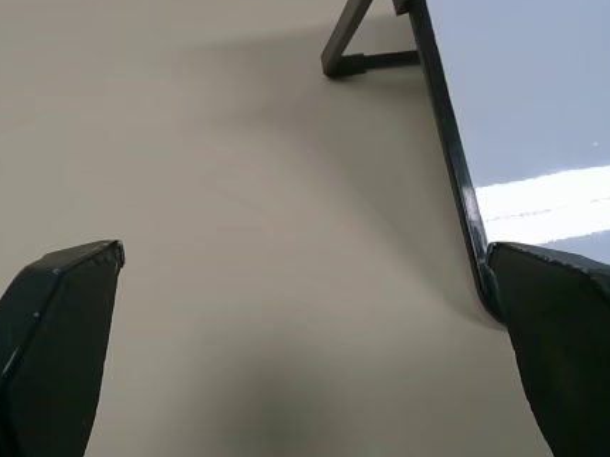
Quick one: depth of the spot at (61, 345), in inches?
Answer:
2.8 in.
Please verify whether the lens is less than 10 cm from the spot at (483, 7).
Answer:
No.
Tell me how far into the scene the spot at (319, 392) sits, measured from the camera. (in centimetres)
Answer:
15.3 cm.
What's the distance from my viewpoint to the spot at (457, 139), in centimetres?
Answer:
16.9 cm.
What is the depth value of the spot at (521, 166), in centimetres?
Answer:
16.8 cm.
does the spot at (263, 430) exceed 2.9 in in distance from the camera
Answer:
Yes.
